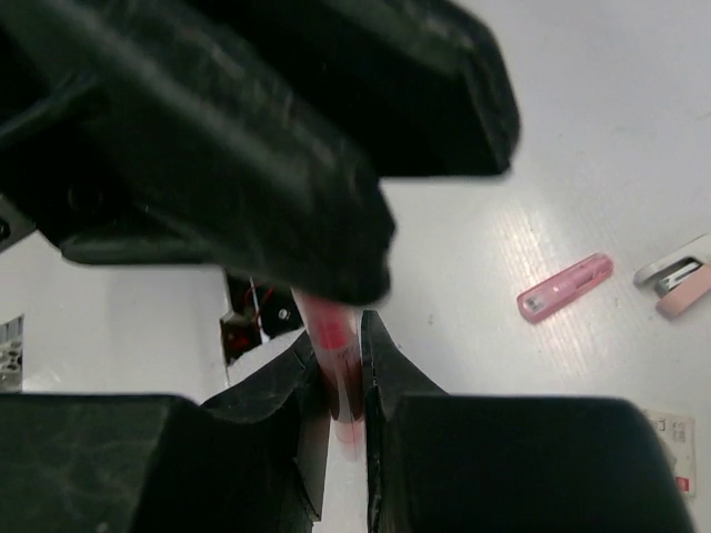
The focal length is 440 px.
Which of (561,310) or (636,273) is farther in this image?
(561,310)

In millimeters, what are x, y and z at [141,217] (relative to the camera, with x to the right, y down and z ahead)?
(-40, -8, 77)

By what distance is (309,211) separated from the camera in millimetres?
42

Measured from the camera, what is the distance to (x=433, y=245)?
0.439 metres

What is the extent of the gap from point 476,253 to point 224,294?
301 millimetres

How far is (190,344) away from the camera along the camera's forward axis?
527 mm

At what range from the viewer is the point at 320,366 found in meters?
0.101

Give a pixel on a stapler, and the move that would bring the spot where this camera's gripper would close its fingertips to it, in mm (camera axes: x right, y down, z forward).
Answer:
[674, 277], offset (244, -8, 183)

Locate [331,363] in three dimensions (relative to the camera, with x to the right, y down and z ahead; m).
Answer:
(-0.008, 0.023, 0.101)

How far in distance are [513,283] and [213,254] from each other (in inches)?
14.64

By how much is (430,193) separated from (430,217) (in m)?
0.026

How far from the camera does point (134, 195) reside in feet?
0.250

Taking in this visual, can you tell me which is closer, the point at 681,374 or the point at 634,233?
the point at 681,374

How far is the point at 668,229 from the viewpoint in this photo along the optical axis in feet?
1.184

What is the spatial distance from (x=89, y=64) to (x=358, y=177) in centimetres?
4.0

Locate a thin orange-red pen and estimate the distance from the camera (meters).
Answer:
(339, 353), 0.098 meters

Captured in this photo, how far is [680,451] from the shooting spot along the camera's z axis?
0.312m

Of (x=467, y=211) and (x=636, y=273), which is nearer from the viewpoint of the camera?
(x=636, y=273)

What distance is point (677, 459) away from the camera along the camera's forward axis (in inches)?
12.35
